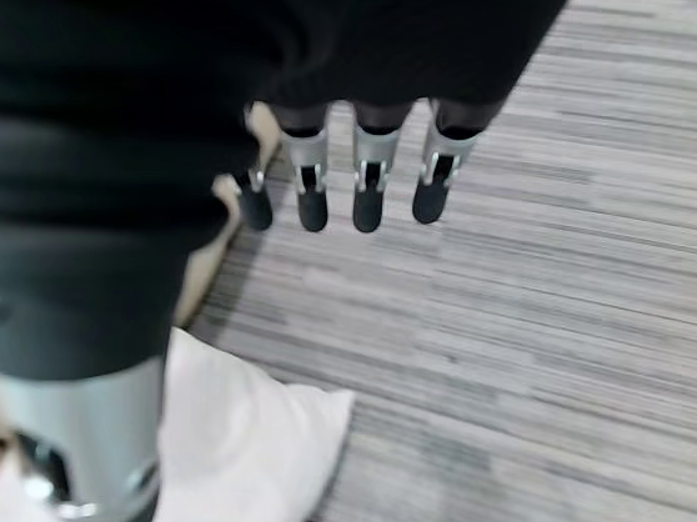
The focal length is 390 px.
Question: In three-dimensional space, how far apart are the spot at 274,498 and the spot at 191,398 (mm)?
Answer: 142 millimeters.

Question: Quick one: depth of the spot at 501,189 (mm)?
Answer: 785 millimeters.

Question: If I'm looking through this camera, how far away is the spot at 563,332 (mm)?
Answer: 627 millimeters.

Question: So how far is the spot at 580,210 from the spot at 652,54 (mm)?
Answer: 479 millimeters.

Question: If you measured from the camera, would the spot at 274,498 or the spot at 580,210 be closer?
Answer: The spot at 274,498.

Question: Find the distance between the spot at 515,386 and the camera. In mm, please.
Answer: 592 millimeters.

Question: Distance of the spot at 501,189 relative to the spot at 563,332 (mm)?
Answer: 302 millimeters.

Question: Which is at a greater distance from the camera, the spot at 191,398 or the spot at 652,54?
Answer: The spot at 652,54.

